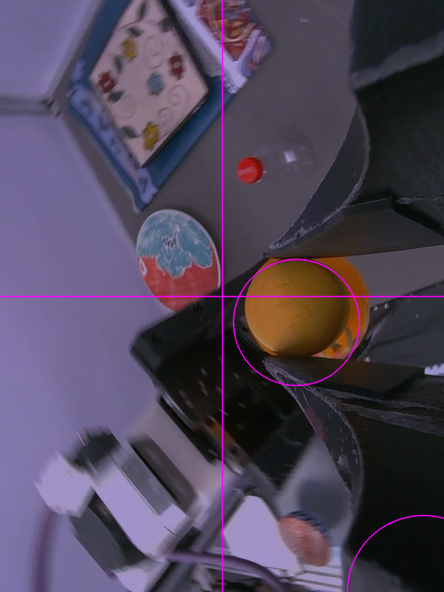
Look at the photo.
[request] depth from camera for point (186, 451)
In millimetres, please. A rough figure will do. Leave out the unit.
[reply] 189
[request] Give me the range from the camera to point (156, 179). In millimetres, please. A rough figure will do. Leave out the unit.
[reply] 705
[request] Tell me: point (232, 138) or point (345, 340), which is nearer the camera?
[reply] point (345, 340)
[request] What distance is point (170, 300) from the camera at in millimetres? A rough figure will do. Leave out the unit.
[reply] 782
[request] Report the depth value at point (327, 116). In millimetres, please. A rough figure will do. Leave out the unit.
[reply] 507
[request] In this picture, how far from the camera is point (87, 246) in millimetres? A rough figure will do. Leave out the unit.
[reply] 809
